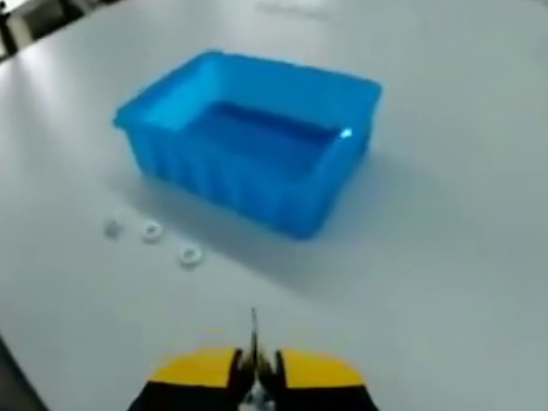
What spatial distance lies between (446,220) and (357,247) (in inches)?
2.72

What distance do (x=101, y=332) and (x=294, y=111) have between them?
229mm

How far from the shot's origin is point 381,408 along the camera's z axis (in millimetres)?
152

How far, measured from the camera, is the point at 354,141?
0.744 feet

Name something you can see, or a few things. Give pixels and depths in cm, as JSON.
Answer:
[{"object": "container", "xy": [250, 138], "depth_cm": 29.8}]

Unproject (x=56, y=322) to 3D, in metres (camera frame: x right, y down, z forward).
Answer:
(-0.139, 0.079, 0.191)

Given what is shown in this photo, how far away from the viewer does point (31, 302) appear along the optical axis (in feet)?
0.655

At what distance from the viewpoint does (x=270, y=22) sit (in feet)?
1.650

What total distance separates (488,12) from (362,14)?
0.305 metres

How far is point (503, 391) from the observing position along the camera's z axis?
14.4 cm

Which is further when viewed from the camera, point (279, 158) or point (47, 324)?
point (279, 158)

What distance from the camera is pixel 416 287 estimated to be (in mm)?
196

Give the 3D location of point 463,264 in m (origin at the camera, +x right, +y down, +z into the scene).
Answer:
(0.121, 0.039, 0.203)

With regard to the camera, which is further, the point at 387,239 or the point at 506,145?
the point at 506,145

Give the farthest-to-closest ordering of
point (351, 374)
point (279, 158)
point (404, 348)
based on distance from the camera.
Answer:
point (279, 158) → point (404, 348) → point (351, 374)

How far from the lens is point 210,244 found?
230 millimetres

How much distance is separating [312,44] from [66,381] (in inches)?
17.73

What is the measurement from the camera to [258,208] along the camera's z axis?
0.228 meters
